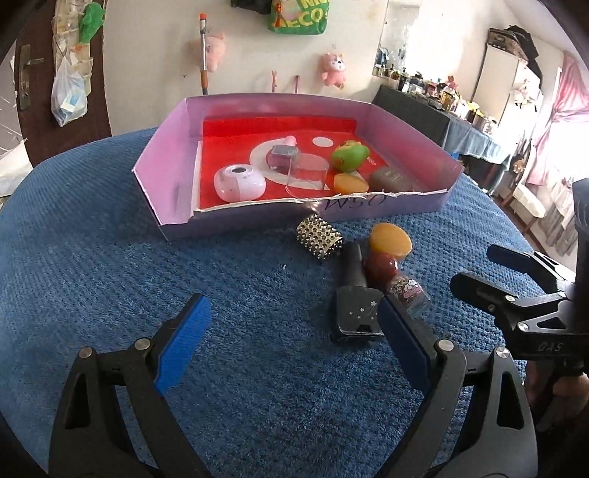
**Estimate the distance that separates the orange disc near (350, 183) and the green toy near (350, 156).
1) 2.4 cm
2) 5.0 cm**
2

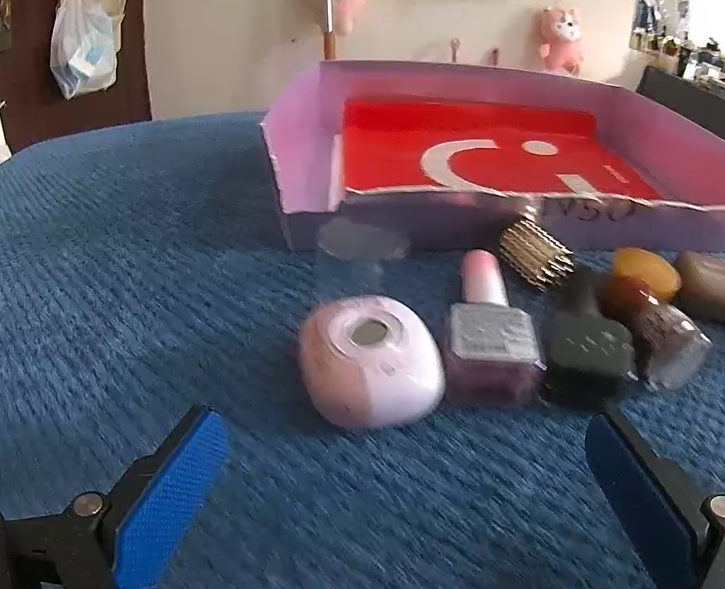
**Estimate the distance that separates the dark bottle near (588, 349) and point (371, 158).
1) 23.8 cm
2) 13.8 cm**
1

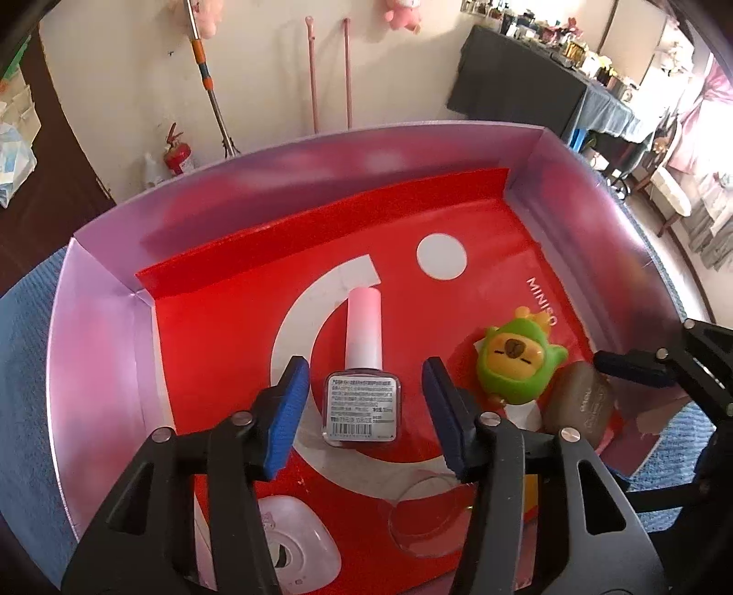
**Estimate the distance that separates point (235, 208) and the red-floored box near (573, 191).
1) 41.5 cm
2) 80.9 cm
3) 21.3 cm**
3

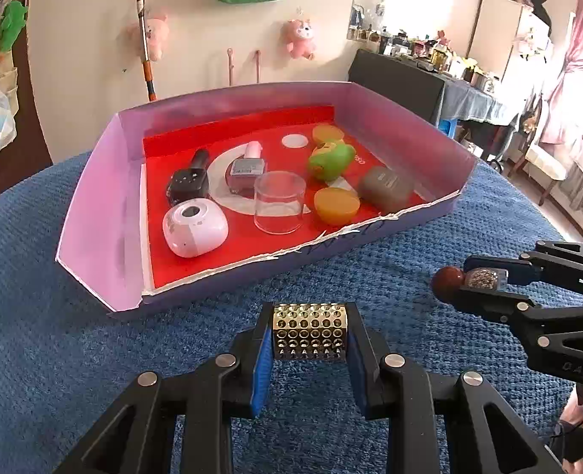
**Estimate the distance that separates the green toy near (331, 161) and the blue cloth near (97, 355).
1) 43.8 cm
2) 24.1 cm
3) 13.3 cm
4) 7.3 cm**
2

